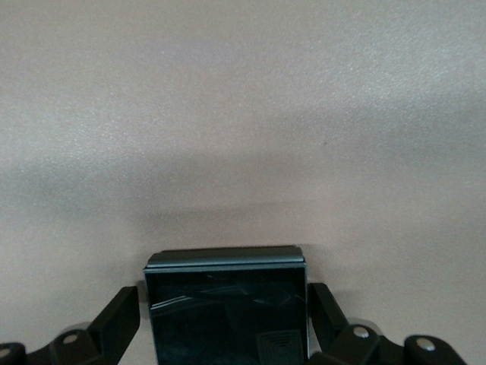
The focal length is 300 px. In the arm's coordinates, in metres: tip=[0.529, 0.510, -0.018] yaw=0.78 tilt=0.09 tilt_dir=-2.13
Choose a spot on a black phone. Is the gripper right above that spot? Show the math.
Black phone: at (225, 304)
Where the gripper would land: (225, 290)
Offset right in the image ≈ 0.006 m
Offset up in the image ≈ 0.013 m (as if seen from straight overhead; perspective puts the point's pixel below the landing spot)
Image right, in the arm's axes = (cos(yaw), sin(yaw)) = (cos(0.78), sin(0.78)) = (0.711, 0.703)
Image up, in the arm's axes = (-sin(yaw), cos(yaw)) = (-0.703, 0.711)
Move = offset right × image right + offset up × image up = 0.006 × (0.711, 0.703) + 0.013 × (-0.703, 0.711) = (-0.005, 0.013) m
Target = tip + move = (0.529, 0.510) + (-0.005, 0.013) = (0.524, 0.523) m
Length of the move = √((-0.005)² + 0.013²) = 0.014 m
Lined up (within 0.02 m)? 0.014 < 0.02, so yes
